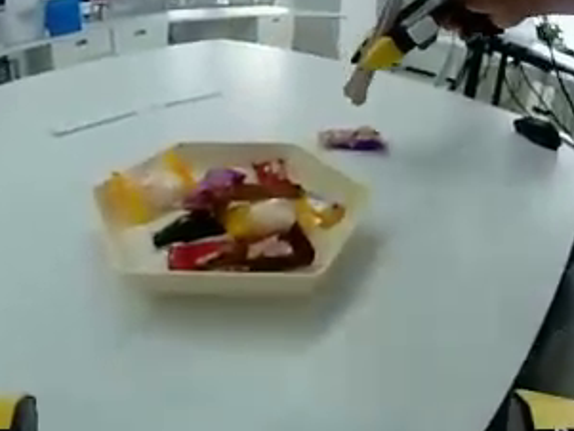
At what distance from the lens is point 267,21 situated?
9.774 ft

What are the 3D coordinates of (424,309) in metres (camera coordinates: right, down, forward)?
(0.091, 0.061, 0.249)

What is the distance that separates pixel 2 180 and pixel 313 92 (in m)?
0.523

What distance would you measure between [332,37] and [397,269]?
3956 mm

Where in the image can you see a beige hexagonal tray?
(143, 260)

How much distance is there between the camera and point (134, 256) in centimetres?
26.8

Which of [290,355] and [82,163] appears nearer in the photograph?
[290,355]

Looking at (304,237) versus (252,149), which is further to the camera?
(252,149)

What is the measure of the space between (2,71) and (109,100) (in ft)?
8.420

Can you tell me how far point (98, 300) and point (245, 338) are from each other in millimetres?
101

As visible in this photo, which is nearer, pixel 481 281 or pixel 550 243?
pixel 481 281

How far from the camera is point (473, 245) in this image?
31.7cm

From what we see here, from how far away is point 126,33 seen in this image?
7.422 ft

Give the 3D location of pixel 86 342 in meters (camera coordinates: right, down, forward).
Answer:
(-0.117, 0.074, 0.207)

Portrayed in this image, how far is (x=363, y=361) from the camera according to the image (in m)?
0.212

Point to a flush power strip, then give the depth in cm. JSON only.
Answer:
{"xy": [96, 123], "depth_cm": 52.9}

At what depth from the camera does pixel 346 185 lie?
33.8 centimetres

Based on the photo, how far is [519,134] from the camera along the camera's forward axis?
2.005 feet

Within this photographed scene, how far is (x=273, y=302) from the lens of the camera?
0.819ft
